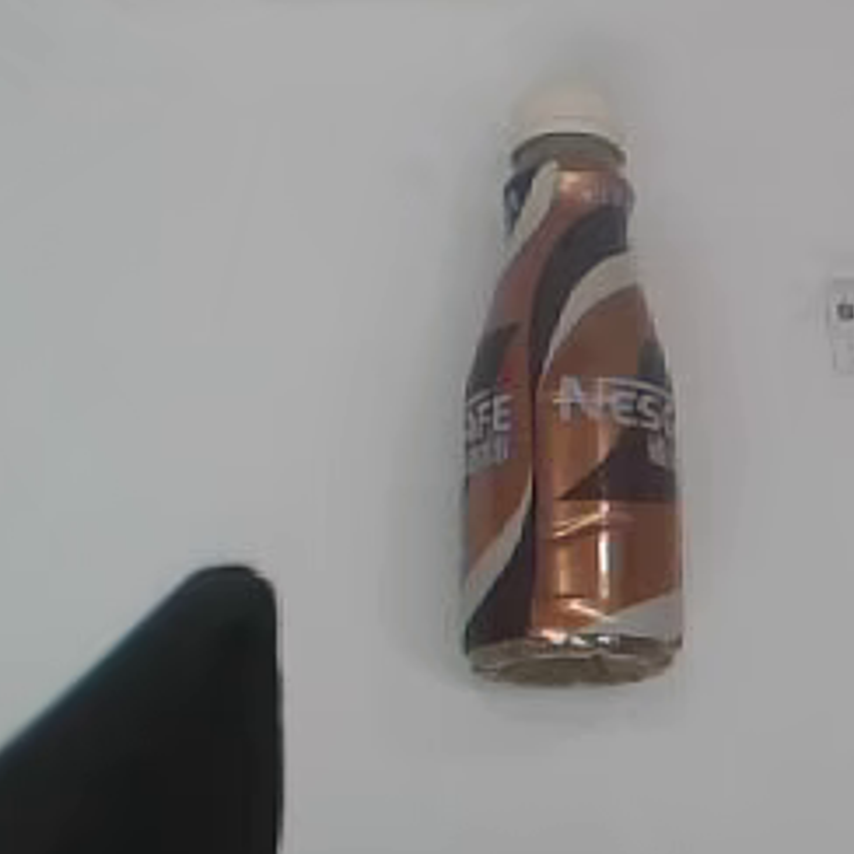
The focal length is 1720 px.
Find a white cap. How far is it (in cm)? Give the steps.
Location: (565, 106)
Edge pixels: (517, 111), (614, 118)
Size in the image = √((614 − 517)² + (118 − 111)²) = 97 px
Physical size ≈ 2.8 cm
Distance from the camera = focal length × physical size / size in the image = 1720 × 2.8 / 97 = 49.6 cm
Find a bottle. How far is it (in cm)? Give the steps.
Location: (575, 428)
Edge pixels: (470, 386), (670, 386)
Size in the image = 670 − 470 = 200 px
Physical size ≈ 5.2 cm
Distance from the camera = focal length × physical size / size in the image = 1720 × 5.2 / 200 = 44.7 cm
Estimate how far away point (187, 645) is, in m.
0.103
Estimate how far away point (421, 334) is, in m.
0.497
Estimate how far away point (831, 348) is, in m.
0.513
